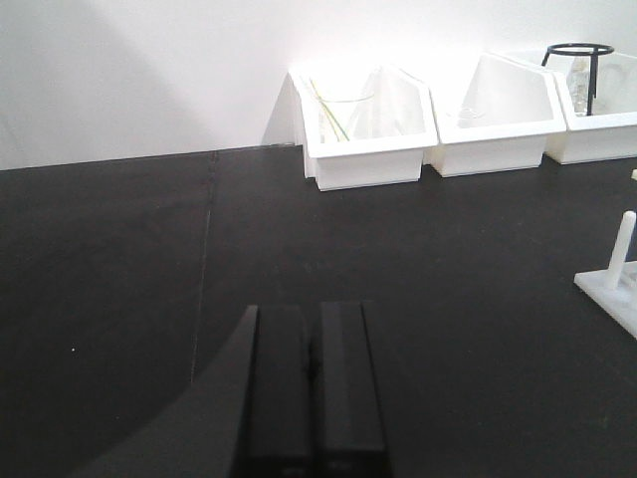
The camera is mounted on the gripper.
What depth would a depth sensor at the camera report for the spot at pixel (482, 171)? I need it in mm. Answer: 640 millimetres.
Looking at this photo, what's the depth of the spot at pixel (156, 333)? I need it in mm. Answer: 398 millimetres.
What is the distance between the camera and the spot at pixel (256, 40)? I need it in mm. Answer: 734 millimetres.
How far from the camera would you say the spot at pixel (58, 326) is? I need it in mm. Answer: 413 millimetres.
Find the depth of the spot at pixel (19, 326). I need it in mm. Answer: 416 millimetres.
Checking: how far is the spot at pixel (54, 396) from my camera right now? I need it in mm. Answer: 344 millimetres.
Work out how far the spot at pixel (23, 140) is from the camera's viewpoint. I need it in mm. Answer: 756 millimetres.
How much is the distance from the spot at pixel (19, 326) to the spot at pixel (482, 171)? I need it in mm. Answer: 544 millimetres.
